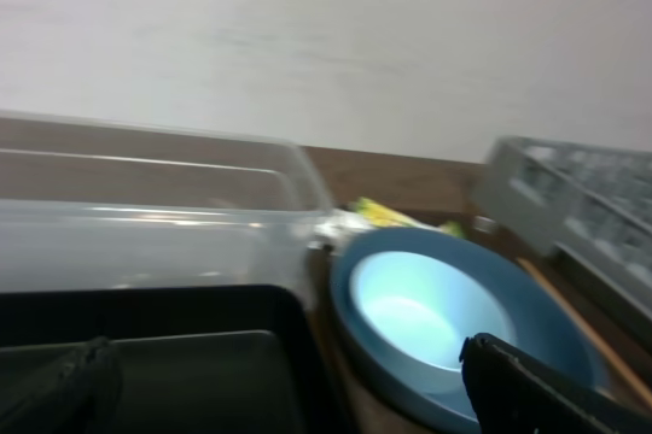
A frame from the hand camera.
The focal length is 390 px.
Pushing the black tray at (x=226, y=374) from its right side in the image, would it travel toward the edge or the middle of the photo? The edge
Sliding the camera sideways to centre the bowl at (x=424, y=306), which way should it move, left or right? Right
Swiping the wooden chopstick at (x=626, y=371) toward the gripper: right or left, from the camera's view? Left
